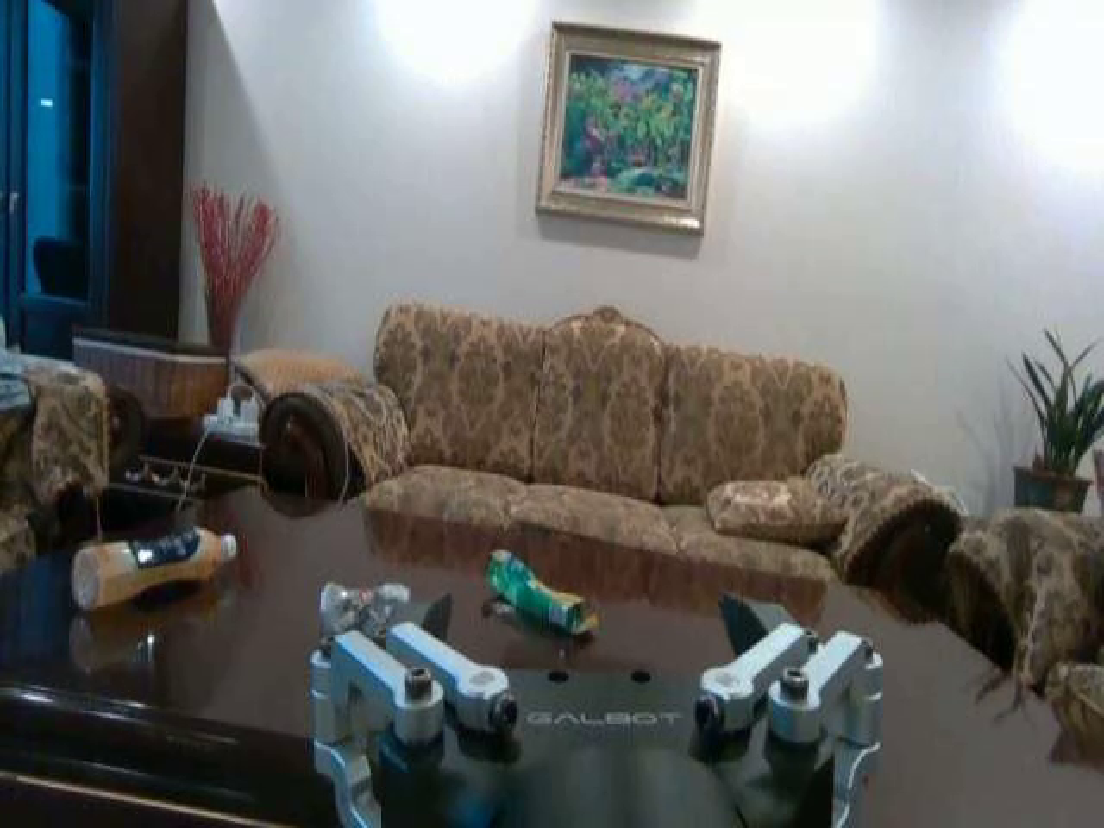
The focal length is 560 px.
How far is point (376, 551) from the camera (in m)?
1.174
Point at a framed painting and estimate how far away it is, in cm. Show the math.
Position in the image: (630, 95)
Edge pixels: (546, 119), (711, 137)
Apparent size = √((711 - 546)² + (137 - 119)²) = 166 px
Physical size ≈ 77.8 cm
Depth = focal length × physical size / apparent size = 560 × 77.8 / 166 = 262.5 cm
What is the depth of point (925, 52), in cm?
254.2
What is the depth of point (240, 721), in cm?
61.6
